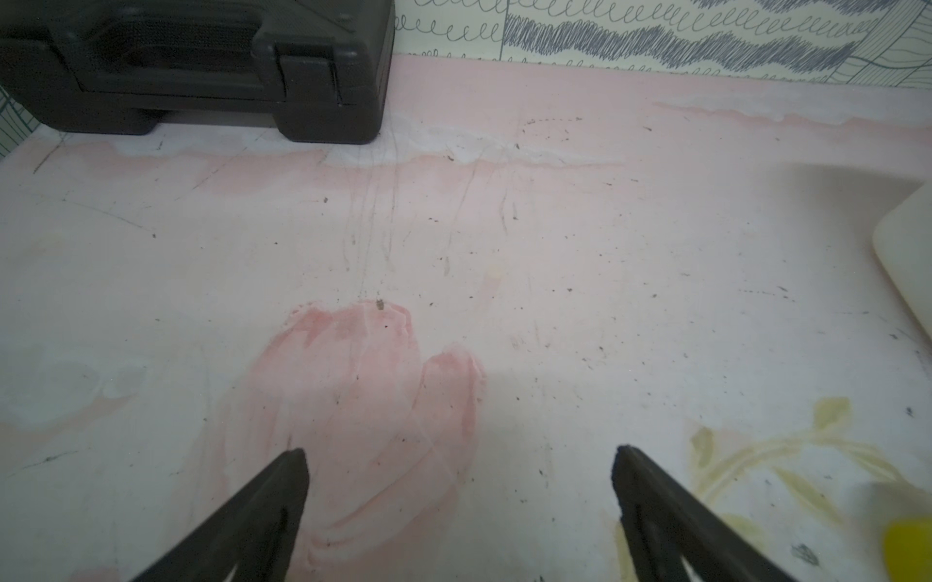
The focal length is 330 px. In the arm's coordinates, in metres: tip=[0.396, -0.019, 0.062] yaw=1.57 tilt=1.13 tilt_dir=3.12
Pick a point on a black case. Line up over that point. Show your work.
Black case: at (102, 63)
Where the gripper would land: (455, 493)
Gap right in the image ≈ -0.219 m
Gap up in the image ≈ 0.204 m
Image right, in the arm's axes = (cos(yaw), sin(yaw)) = (cos(1.57), sin(1.57)) = (0.001, 1.000)
Image up, in the arm's axes = (-sin(yaw), cos(yaw)) = (-1.000, 0.001)
Move = gap right × image right + gap up × image up = -0.219 × (0.001, 1.000) + 0.204 × (-1.000, 0.001) = (-0.204, -0.219) m
Target = tip + move = (0.396, -0.019) + (-0.204, -0.219) = (0.192, -0.238) m
Distance to move = √((-0.204)² + (-0.219)²) = 0.299 m
Lined up before the move (within 0.02 m)? 0.299 ≥ 0.02, so no
